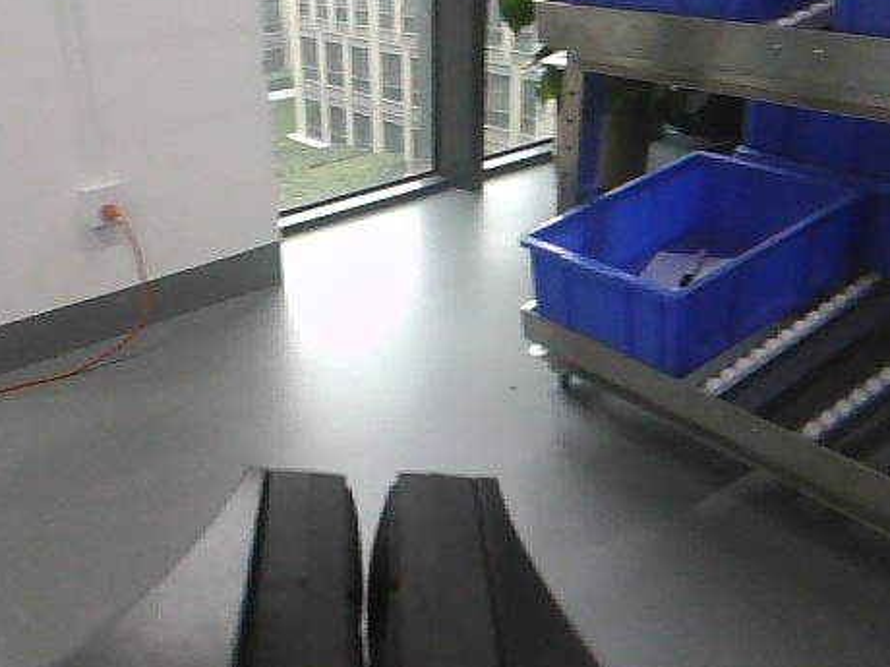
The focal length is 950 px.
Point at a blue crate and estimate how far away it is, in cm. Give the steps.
Location: (786, 263)
Endpoints: (564, 322), (849, 187)
Size in pixels = sqrt((849 - 564)^2 + (322 - 187)^2) = 315 px
Actual size: about 57.5 cm
Depth = focal length * actual size / size in pixels = 950 * 57.5 / 315 = 173.4 cm
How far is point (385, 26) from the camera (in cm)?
306.5
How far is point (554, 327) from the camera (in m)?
1.812
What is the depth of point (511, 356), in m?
2.031
